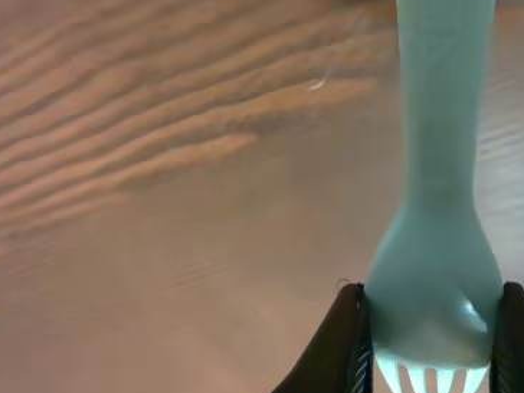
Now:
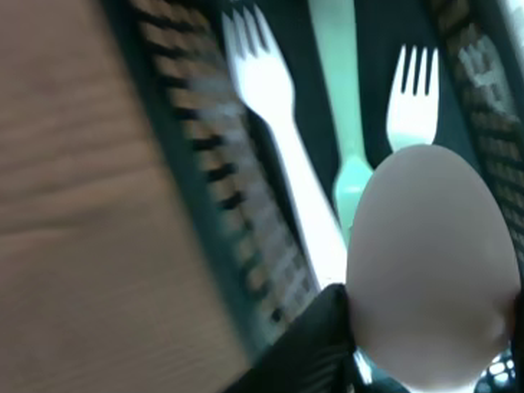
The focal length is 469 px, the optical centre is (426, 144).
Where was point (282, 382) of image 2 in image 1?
on the gripper
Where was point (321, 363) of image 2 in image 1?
on the gripper
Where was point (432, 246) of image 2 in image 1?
moved
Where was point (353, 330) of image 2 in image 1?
on the gripper
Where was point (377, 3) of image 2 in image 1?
out of view
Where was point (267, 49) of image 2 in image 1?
out of view
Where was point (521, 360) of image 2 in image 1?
on the gripper
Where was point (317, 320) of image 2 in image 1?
on the gripper
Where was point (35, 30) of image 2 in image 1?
out of view
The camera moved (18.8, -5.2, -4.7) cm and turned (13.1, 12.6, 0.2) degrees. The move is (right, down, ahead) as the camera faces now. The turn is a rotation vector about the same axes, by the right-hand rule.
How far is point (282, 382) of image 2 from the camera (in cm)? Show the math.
In image 1: it moves with the camera, so can't triangulate
Depth by eye ≈ 6.3 cm
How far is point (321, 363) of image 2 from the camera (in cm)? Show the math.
In image 1: it moves with the camera, so can't triangulate
Depth by eye ≈ 7.9 cm
